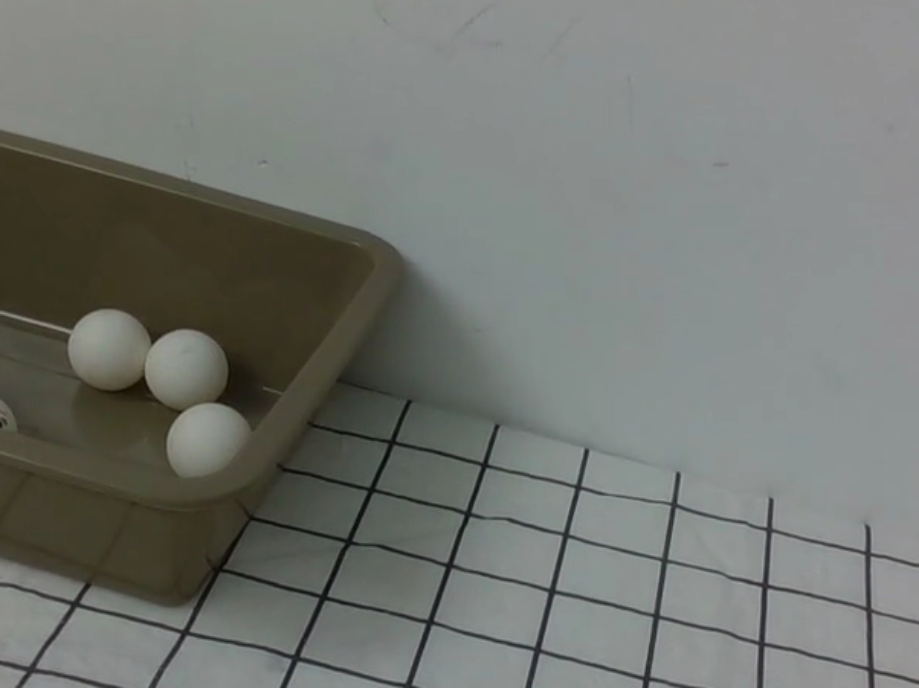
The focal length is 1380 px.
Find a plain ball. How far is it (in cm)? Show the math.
Pixel: (110, 339)
Endpoints: (96, 388), (119, 310)
Size in pixels = √((119 - 96)² + (388 - 310)²) = 81 px
True size ≈ 4.0 cm
Depth = focal length · true size / size in pixels = 1380 · 4.0 / 81 = 68.1 cm
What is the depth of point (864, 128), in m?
0.59
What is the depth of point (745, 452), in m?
0.70
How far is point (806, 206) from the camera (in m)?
0.61
